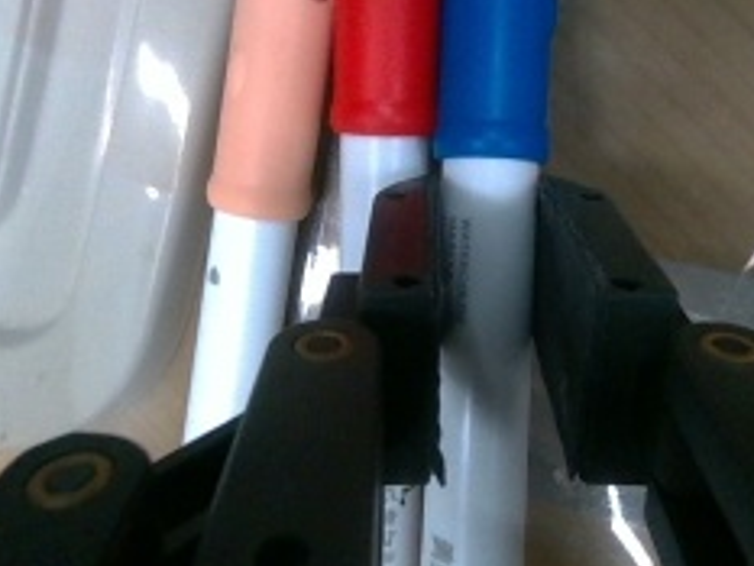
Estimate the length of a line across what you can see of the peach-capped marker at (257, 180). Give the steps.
Physical size: about 1.7 cm
Edges: (212, 175), (312, 187)
Size in the image = sqrt((312 - 212)^2 + (187 - 175)^2) = 101 px
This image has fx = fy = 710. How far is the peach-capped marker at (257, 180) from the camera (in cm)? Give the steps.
Depth = focal length * physical size / size in the image = 710 * 1.7 / 101 = 12.0 cm
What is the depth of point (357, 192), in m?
0.102
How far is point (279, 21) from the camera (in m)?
0.115
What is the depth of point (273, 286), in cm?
12.2
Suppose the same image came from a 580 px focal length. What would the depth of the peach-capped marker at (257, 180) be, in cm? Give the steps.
Depth = focal length * physical size / size in the image = 580 * 1.7 / 101 = 9.8 cm
